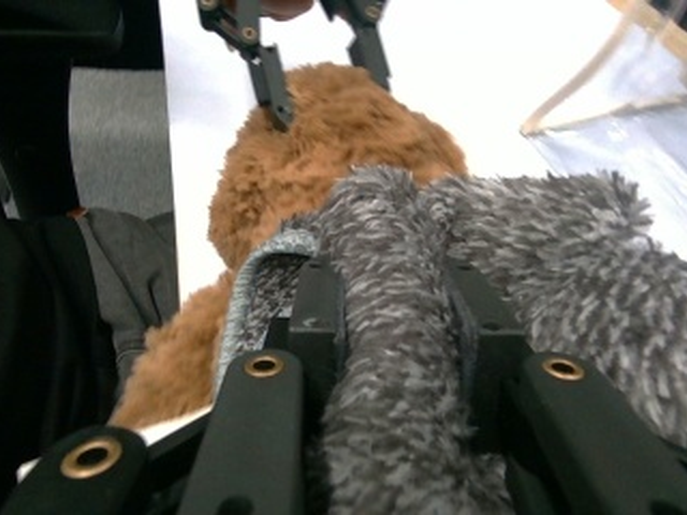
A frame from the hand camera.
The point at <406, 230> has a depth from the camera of 11 cm.
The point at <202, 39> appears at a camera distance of 45 cm.
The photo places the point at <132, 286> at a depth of 39 cm.
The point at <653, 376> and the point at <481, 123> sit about 34 cm from each other.
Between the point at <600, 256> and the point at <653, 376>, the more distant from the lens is the point at <600, 256>.
